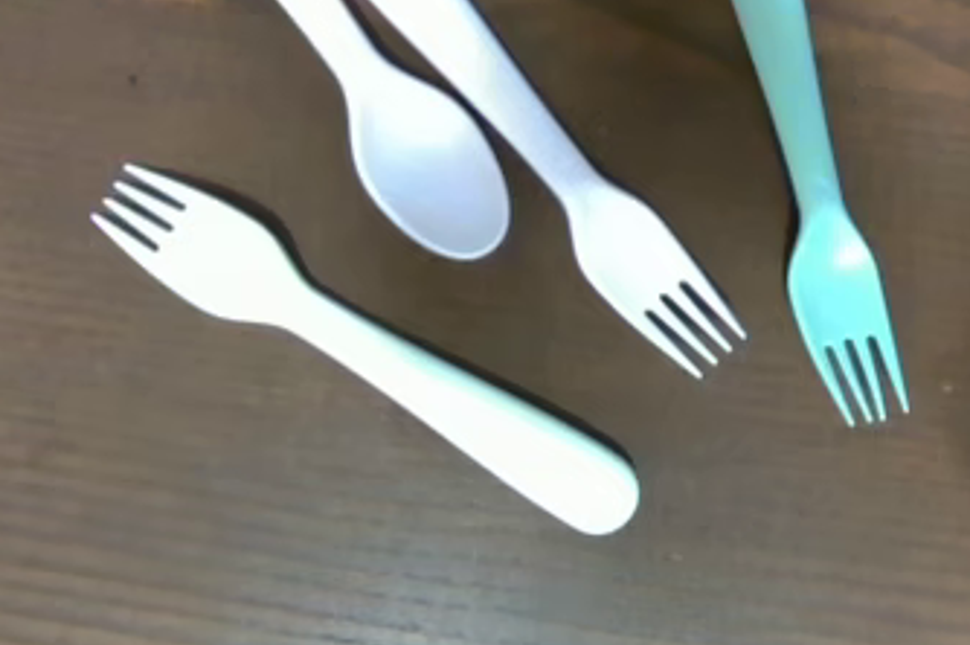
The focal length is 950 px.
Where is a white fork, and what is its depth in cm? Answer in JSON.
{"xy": [196, 242], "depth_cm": 24.4}
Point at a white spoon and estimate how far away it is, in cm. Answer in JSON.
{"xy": [428, 169], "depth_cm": 24.8}
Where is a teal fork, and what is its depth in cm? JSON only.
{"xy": [834, 289], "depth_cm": 25.7}
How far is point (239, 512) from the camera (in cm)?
24.7
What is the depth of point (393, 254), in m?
0.251
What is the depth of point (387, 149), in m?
0.247
